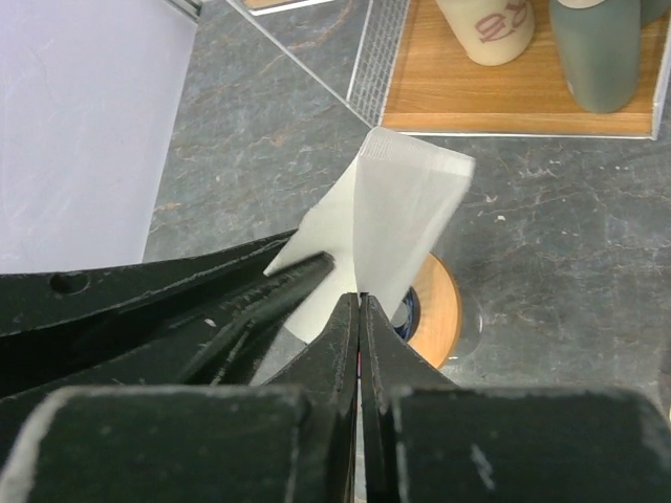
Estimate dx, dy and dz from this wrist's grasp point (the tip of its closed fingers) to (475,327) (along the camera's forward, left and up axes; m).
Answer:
(0.314, -0.139, -0.062)

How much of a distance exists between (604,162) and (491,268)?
5.87 inches

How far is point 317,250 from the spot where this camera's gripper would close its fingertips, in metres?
0.03

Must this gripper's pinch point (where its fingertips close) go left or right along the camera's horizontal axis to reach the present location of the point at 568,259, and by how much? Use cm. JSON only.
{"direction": "right", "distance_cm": 21.9}

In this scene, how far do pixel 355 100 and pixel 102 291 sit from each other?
436mm

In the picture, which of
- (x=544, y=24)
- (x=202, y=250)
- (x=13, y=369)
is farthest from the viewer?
(x=202, y=250)

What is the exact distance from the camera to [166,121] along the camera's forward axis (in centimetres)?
87.8

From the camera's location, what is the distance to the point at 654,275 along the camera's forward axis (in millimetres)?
381

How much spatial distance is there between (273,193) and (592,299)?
1.424 ft

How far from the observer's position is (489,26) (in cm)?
42.0

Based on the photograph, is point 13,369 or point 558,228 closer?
point 13,369

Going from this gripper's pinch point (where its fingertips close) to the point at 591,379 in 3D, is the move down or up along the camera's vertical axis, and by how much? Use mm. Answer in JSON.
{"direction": "down", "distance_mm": 100}

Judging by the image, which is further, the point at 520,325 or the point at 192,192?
the point at 192,192

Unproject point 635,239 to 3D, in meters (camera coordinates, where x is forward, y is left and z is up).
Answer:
(0.394, -0.275, 0.011)

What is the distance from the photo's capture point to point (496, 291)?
0.46 m

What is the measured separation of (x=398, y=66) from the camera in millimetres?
557

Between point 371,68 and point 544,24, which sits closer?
point 544,24

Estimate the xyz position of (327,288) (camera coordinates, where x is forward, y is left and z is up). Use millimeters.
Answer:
(167, 3, -14)

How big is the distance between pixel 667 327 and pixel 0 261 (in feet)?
2.80

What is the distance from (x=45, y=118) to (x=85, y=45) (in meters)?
0.14

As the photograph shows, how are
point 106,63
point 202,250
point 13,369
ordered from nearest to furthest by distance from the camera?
point 13,369 < point 202,250 < point 106,63

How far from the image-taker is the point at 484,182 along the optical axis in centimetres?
48.3

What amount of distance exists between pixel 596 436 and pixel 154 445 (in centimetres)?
3.1

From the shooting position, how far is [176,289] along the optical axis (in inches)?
5.47

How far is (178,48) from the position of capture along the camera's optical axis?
2.875 ft

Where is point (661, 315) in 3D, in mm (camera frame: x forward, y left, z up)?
(374, -285, -56)

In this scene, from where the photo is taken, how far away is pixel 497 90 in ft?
1.58
